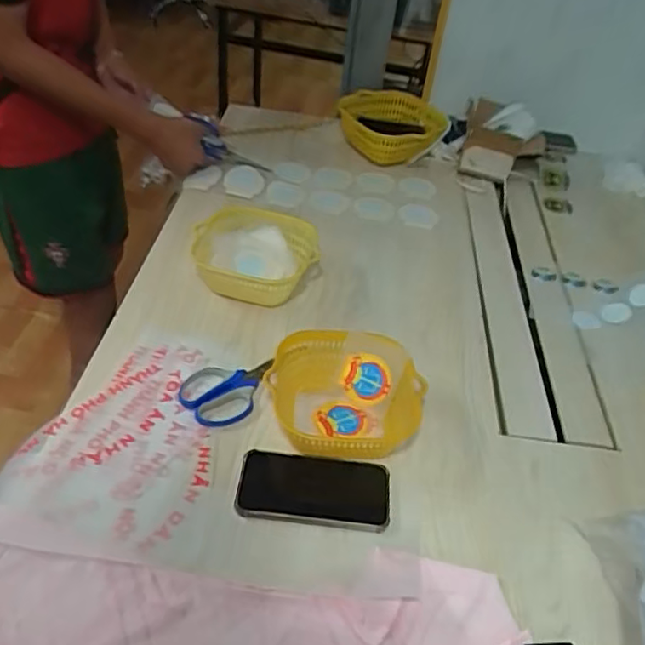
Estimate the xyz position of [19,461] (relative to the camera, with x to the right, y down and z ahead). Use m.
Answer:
(-0.330, 0.152, 0.671)

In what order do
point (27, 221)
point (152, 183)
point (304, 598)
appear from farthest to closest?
point (152, 183) > point (27, 221) > point (304, 598)

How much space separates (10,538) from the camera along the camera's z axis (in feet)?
1.958

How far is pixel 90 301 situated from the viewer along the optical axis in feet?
4.161

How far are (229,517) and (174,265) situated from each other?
2.196ft

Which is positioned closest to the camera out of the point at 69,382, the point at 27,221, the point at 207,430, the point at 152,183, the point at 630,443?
the point at 207,430

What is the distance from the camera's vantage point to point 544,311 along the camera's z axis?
958 millimetres

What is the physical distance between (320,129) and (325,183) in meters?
0.257

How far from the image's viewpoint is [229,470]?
67.8 cm

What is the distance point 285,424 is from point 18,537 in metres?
0.283

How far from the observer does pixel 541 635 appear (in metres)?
0.584

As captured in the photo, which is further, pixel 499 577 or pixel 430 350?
pixel 430 350

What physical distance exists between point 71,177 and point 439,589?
993 mm

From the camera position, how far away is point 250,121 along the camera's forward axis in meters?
1.378

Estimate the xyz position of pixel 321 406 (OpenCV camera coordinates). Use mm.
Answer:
(-2, 103, 753)

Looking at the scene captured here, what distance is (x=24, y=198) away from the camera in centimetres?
114.3

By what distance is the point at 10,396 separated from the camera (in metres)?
1.641

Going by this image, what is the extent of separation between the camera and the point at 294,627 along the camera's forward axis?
1.840 ft

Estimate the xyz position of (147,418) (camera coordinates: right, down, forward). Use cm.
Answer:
(-20.6, 11.3, 72.6)

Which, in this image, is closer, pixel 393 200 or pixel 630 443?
pixel 630 443

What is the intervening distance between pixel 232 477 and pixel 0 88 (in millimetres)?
787

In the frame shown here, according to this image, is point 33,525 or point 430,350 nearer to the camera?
point 33,525

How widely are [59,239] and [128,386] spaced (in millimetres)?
572
